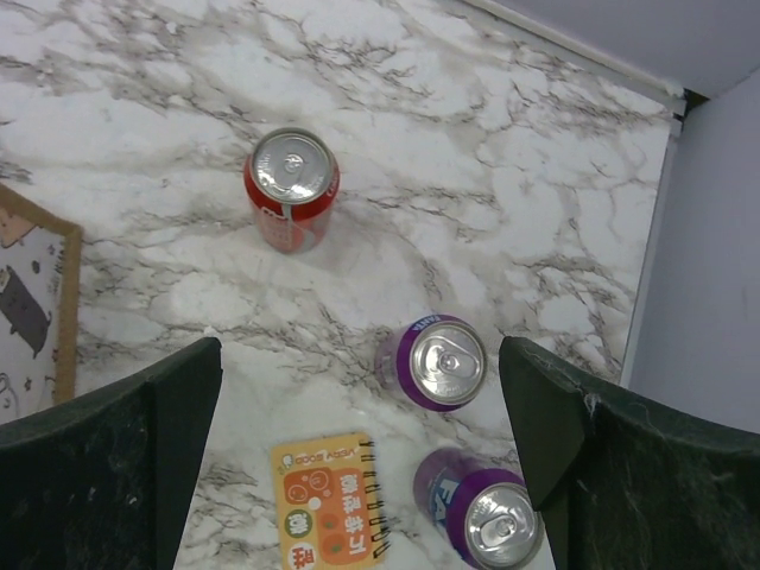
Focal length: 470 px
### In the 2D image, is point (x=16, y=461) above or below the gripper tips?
below

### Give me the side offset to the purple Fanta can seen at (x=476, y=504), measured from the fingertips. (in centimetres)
6.6 to the right

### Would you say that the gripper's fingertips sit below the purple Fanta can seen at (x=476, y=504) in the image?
no

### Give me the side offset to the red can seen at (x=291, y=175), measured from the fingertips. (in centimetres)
5.0 to the left

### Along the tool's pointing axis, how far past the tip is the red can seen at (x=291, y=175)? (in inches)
6.7

